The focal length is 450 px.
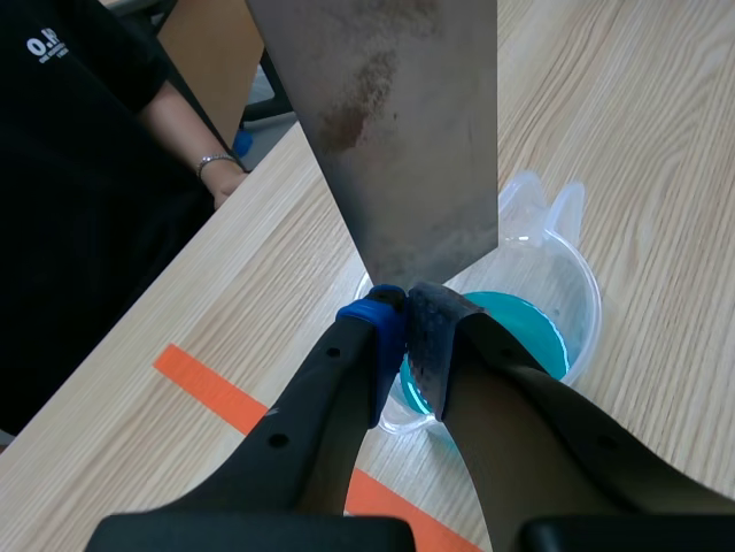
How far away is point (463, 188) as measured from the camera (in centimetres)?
11.8

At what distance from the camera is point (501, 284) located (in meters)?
0.226

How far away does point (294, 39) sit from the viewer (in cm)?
7.0

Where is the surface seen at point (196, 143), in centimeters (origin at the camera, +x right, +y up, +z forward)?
(-24.8, 20.3, 64.2)

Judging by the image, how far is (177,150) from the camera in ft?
2.109

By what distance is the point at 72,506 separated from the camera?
10.81 inches

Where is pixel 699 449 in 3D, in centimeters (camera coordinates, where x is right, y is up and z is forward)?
(14.6, -7.2, 19.8)

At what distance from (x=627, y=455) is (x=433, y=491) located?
17.4cm

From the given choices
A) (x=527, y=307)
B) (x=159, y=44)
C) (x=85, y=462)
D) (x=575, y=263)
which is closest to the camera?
(x=575, y=263)

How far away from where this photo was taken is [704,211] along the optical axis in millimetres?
261

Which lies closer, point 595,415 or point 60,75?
point 595,415

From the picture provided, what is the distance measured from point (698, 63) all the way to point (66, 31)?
24.67 inches

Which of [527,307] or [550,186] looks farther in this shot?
[550,186]

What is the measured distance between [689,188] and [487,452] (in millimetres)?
267

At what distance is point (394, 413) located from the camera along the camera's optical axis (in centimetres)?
24.9

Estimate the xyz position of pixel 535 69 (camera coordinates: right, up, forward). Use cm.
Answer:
(14.0, 18.3, 38.0)

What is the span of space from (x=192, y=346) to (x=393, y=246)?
24.5 centimetres

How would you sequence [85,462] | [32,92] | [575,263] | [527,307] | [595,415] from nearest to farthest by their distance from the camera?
1. [595,415]
2. [575,263]
3. [527,307]
4. [85,462]
5. [32,92]

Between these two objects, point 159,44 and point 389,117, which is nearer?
point 389,117

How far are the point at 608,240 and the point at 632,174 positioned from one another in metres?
0.058

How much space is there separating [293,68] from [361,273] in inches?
9.46

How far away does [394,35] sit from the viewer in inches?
3.08

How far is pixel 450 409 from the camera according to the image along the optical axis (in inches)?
4.18
